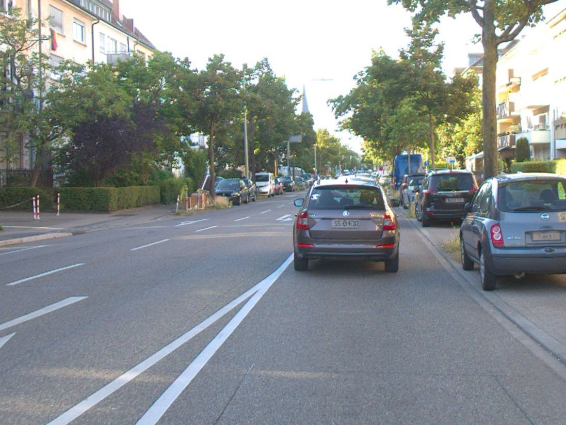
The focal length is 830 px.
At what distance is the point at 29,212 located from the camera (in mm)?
38453

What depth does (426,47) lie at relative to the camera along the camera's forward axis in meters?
31.8

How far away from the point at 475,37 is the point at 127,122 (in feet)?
73.0

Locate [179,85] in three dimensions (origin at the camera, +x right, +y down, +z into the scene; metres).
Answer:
(-5.76, -6.73, 46.48)

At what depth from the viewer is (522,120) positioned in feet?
232

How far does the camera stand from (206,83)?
46.7 metres

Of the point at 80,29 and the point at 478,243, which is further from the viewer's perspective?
the point at 80,29

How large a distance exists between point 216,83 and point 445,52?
1674 cm

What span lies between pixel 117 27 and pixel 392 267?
5746 centimetres

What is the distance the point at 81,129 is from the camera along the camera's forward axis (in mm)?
37251

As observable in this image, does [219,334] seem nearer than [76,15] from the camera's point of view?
Yes

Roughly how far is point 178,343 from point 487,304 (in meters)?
4.26

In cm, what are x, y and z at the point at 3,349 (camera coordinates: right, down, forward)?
(-249, 116, 763)

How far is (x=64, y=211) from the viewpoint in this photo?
126 ft

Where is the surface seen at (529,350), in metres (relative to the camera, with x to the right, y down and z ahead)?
(2.24, 1.20, 7.54)

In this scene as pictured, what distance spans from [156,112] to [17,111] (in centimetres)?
867

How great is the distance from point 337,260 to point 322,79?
45660mm

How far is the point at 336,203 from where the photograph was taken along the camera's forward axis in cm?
1259

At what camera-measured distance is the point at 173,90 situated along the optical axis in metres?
43.5

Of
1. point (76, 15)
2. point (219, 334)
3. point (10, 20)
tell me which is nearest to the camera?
point (219, 334)

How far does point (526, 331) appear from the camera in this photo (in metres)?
8.46

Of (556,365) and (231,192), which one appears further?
(231,192)

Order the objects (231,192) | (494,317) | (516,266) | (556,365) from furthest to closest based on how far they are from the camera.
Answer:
(231,192) > (516,266) > (494,317) > (556,365)
